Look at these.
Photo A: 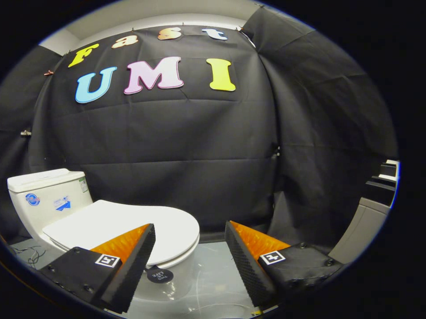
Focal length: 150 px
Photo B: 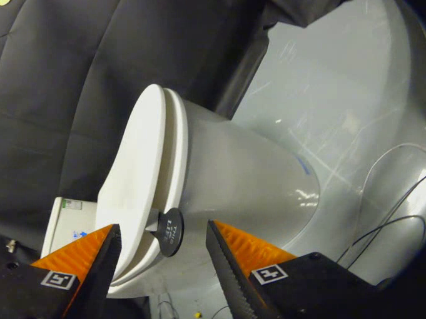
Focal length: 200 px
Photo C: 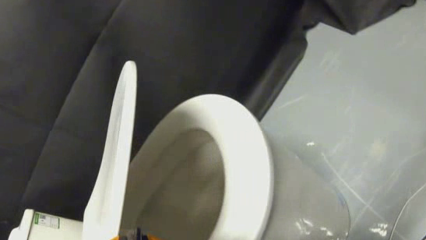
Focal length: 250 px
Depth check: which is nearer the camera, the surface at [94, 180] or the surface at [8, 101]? surface at [8, 101]
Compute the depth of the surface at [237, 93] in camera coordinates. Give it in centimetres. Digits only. 80.9
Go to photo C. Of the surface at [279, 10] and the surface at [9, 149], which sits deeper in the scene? surface at [279, 10]
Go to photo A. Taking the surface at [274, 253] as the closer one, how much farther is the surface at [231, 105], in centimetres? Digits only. 72.8
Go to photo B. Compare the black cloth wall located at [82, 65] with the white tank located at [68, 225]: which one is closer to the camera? white tank
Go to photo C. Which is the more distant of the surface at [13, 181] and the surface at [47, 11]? surface at [13, 181]
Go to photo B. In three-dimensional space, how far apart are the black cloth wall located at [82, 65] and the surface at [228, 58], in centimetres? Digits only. 52.2
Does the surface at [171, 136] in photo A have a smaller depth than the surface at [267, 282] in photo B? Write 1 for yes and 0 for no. 0
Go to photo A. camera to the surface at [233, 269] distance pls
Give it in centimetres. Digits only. 43.7
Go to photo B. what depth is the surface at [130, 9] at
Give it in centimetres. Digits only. 44.1
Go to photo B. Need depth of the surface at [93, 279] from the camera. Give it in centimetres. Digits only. 6.9
